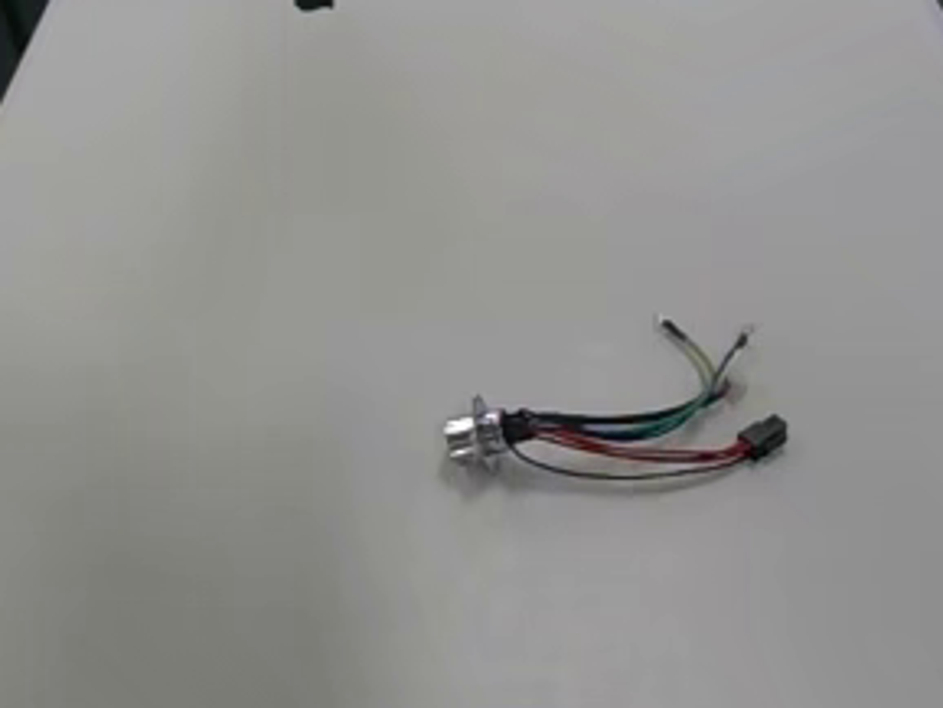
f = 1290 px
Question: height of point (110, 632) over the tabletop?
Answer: It's 0.0 centimeters up.

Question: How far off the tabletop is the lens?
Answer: The camera is at 47.7 centimeters.

